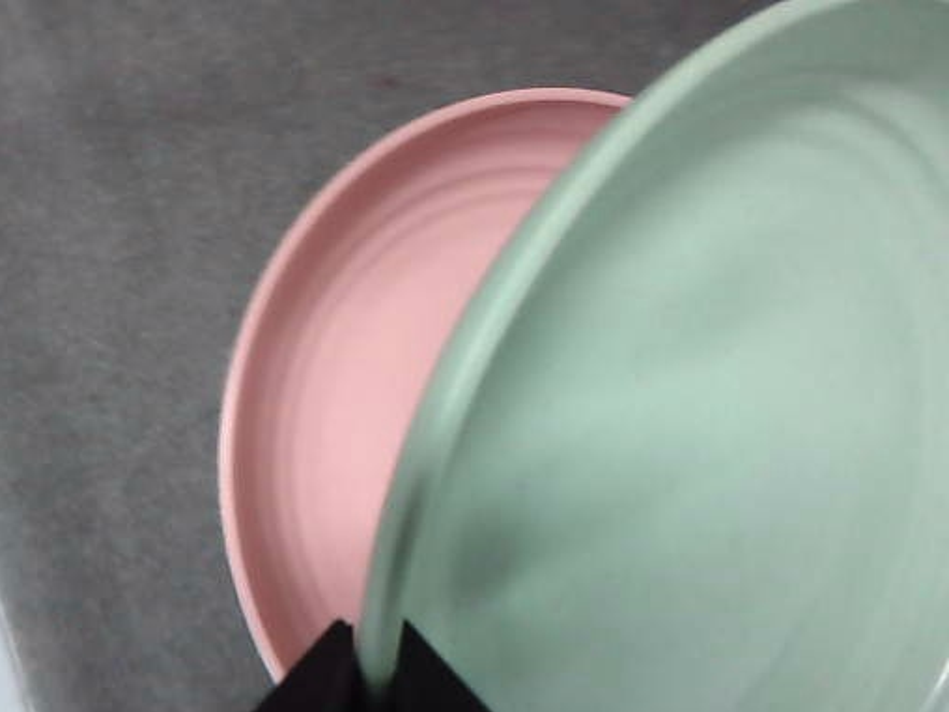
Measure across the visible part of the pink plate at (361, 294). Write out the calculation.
Physical size ≈ 14.0 cm
Edges: (237, 586), (491, 96)
Size in the image = √((491 − 237)² + (586 − 96)²) = 552 px
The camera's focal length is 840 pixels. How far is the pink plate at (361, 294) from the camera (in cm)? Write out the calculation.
Depth = focal length × physical size ÷ size in the image = 840 × 14.0 ÷ 552 = 21.3 cm
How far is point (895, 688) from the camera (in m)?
0.205
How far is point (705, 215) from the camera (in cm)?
13.6
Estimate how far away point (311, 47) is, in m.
0.251
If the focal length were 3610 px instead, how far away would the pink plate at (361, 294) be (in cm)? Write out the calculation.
Depth = focal length × physical size ÷ size in the image = 3610 × 14.0 ÷ 552 = 91.6 cm
